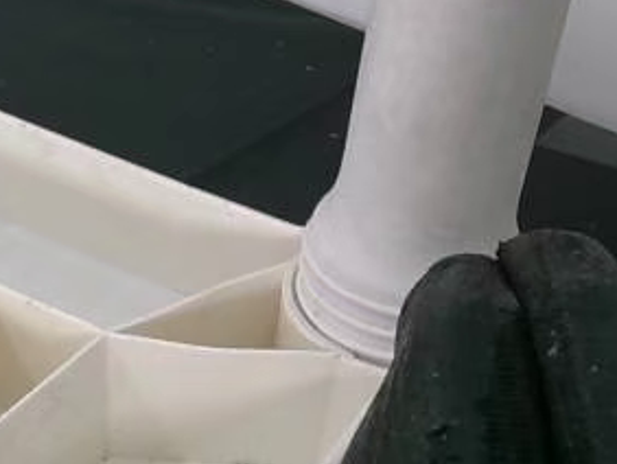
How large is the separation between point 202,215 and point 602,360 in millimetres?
163

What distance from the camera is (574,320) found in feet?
0.235

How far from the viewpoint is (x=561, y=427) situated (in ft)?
0.208

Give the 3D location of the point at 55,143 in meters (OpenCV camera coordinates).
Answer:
(-0.062, -0.022, 0.235)

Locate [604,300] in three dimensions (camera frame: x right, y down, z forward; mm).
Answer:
(25, 6, 74)

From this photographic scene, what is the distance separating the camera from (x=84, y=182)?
9.29 inches

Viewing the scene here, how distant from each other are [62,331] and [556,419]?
132mm

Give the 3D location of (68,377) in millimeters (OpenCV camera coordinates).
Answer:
(-42, 26, 169)

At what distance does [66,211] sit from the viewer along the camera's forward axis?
241mm

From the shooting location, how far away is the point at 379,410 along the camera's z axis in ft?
0.239

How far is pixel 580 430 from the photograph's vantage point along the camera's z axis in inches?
2.44

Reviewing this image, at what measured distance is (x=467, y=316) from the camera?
0.074 metres

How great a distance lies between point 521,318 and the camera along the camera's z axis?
0.076 metres

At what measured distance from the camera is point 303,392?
17.9cm
